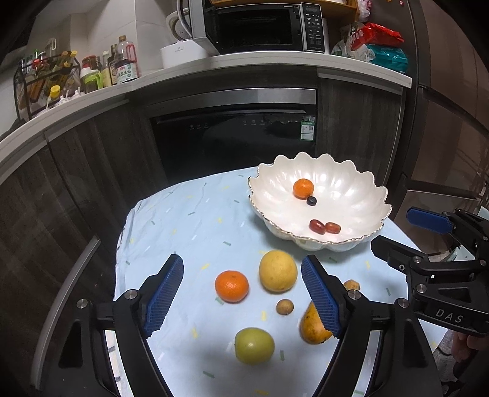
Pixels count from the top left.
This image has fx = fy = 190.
To fit around the loose mandarin at (232, 286), the fingers should spread 4.7 cm.
From the viewpoint of this photo, the mango at (313, 328) is 17.4 cm away.
The small brown fruit at (285, 306) has a depth from the camera of 21.6 cm.
Looking at the green fruit at (254, 345) and the loose mandarin at (232, 286), what sits nearer the lens is the green fruit.
